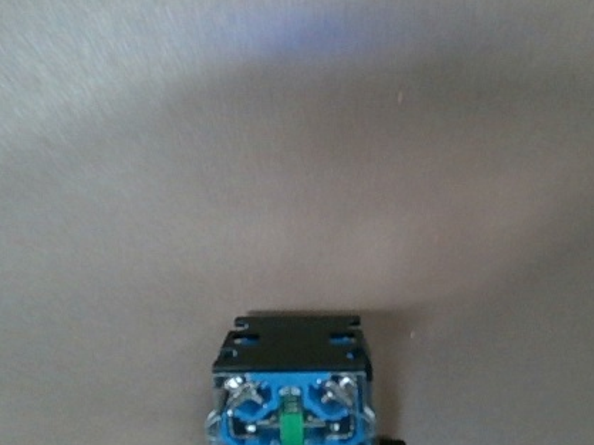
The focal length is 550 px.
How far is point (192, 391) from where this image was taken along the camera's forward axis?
0.153 meters

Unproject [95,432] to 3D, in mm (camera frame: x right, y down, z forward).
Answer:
(-58, 61, 159)

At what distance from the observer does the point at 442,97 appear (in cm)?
12.6

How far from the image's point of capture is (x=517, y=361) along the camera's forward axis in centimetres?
14.2

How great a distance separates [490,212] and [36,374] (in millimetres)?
129

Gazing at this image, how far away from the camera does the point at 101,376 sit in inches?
6.06

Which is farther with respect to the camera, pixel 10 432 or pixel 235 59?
pixel 10 432

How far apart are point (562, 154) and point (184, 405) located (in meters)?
0.120

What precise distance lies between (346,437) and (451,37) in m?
0.092

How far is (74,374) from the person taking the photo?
0.154 meters

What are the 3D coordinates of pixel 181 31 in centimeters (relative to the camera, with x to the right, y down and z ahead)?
(-2.5, -4.1, 12.8)

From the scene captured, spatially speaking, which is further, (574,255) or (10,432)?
(10,432)

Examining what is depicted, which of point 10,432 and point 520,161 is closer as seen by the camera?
point 520,161

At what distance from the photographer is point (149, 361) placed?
15.1 cm

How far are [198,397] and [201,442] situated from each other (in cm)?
1.6

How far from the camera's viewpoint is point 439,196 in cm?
13.2

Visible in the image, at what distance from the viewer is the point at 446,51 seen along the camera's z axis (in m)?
0.123

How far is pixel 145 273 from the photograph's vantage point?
0.473ft

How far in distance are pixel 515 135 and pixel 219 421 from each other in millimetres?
95

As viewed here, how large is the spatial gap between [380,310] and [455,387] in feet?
0.105

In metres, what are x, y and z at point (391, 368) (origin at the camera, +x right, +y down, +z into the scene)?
(0.026, 0.040, 0.146)
